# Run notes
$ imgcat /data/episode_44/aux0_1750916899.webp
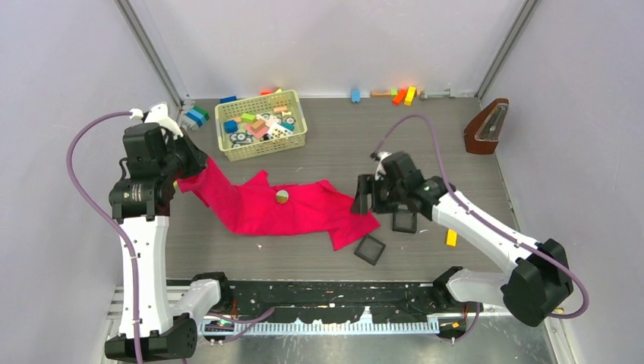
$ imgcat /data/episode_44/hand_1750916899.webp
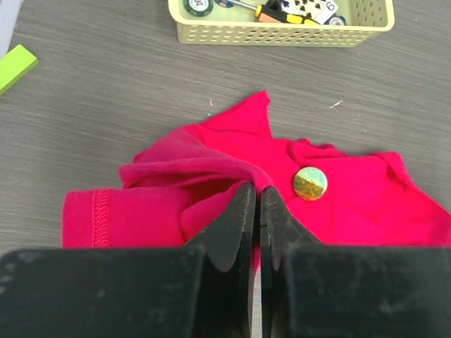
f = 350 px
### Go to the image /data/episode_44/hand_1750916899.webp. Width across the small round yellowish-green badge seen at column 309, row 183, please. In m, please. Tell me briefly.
Approximately 0.043 metres.

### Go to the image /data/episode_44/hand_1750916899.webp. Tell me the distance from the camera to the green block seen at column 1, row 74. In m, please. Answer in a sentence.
That's 0.387 metres.

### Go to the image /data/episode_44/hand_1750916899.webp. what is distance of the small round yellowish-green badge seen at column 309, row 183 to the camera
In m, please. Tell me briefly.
Roughly 0.447 metres from the viewpoint.

